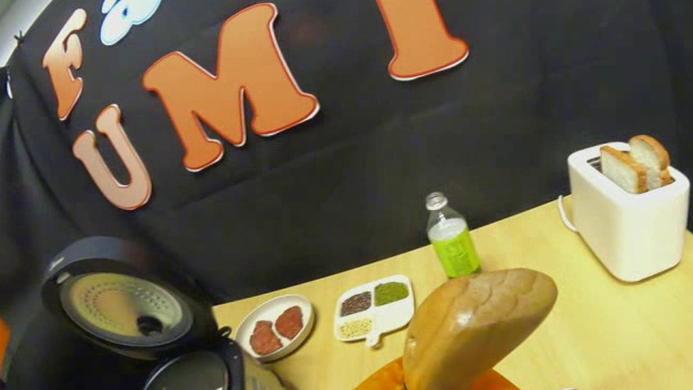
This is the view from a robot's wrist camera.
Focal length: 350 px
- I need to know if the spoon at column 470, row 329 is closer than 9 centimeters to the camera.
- Yes
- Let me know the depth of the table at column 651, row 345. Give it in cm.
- Approximately 24.0 centimeters.
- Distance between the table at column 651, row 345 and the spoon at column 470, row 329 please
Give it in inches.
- Looks like 15.4 inches.
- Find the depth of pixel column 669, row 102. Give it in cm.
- Close to 49.9 centimeters.
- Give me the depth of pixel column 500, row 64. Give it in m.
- 0.567 meters.
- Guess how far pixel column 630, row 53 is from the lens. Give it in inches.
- It's about 19.0 inches away.
